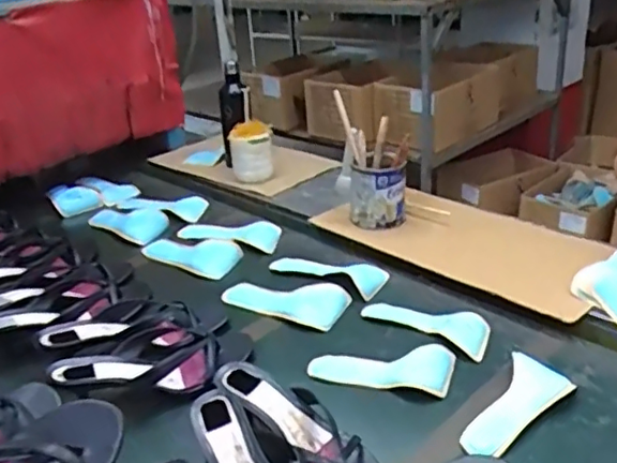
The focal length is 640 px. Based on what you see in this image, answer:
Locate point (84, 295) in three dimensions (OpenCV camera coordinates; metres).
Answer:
(-0.363, 0.103, 1.041)

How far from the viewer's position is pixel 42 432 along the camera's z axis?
0.530 metres

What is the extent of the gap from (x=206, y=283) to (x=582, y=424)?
62.6 cm

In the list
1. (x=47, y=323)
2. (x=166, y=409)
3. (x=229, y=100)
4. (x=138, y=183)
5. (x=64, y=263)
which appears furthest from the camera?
(x=138, y=183)

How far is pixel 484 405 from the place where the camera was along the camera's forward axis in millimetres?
766

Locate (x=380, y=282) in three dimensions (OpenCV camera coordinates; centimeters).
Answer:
(11.9, 8.4, 106.3)

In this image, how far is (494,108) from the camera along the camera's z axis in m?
2.828

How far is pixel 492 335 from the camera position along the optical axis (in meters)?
0.911

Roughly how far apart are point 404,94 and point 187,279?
1683mm

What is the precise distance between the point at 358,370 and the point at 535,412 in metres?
0.226

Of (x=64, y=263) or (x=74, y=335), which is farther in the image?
(x=64, y=263)

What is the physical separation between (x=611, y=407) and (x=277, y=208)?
78.1cm

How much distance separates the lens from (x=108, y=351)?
0.871 m

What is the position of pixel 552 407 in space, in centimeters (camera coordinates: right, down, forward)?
(28.5, 20.6, 75.3)

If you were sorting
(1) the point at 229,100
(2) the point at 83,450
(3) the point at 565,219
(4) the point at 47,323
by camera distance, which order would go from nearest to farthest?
(2) the point at 83,450
(4) the point at 47,323
(1) the point at 229,100
(3) the point at 565,219

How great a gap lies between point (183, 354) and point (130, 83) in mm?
1030

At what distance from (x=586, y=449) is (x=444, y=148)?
2004 mm

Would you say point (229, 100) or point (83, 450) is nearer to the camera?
point (83, 450)

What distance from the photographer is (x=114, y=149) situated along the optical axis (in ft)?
5.316

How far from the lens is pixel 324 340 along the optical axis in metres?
0.940

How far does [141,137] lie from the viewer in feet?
5.535

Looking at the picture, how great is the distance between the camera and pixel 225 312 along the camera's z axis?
1002 mm

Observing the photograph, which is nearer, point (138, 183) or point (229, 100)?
point (229, 100)
